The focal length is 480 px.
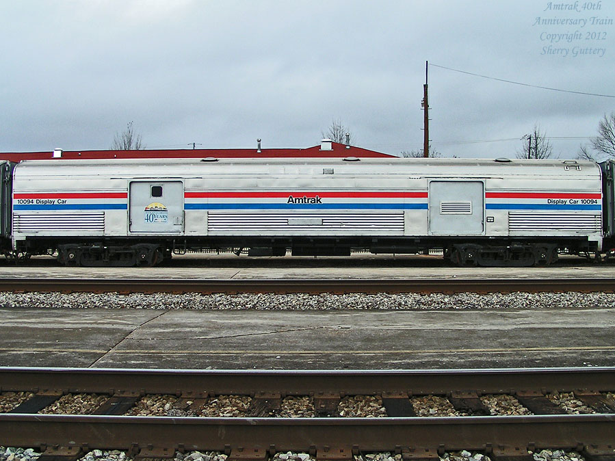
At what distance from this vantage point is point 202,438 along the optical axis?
12.2 feet

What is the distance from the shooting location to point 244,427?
3739mm

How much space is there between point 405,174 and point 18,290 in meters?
11.3

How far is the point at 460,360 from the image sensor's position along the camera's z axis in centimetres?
581

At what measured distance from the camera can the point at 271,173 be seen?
51.6 feet

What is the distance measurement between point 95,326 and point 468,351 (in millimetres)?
5662

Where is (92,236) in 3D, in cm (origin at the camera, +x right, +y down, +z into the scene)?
(-705, 19, 1568)

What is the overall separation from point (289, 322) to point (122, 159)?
1081cm

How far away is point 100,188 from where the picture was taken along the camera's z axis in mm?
15731

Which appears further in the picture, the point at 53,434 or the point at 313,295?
the point at 313,295

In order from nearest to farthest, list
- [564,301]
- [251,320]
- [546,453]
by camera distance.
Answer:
[546,453]
[251,320]
[564,301]

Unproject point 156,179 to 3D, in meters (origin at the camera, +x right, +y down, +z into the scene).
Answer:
(-4.96, -1.68, 15.72)

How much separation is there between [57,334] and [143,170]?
9440 millimetres

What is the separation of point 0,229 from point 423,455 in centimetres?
1679

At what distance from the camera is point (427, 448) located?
367 cm

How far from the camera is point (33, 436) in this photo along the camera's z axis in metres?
3.77

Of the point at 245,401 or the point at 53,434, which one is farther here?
the point at 245,401

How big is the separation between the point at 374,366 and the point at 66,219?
1355 centimetres

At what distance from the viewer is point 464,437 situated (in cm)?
374

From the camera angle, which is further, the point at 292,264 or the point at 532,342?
the point at 292,264

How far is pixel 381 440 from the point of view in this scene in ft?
12.1

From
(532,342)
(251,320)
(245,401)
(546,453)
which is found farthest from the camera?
(251,320)

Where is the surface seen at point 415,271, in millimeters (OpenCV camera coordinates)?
(3282, 1257, 14490)
